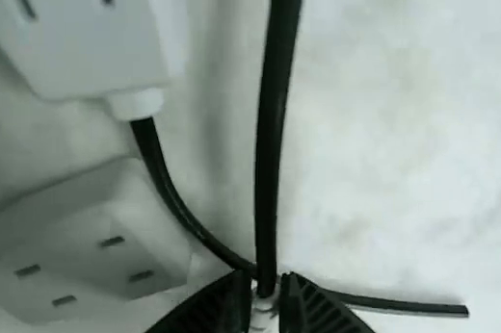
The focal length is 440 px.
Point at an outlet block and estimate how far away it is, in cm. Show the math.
Location: (67, 259)
Edges: (49, 186), (98, 313)
Size in pixels = √((98 - 49)² + (313 - 186)²) = 136 px
Physical size ≈ 3.3 cm
Distance from the camera = focal length × physical size / size in pixels = 440 × 3.3 / 136 = 10.7 cm
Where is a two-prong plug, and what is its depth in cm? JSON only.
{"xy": [261, 306], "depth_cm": 12.8}
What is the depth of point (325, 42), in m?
0.089
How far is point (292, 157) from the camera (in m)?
0.107
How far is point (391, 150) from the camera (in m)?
0.106
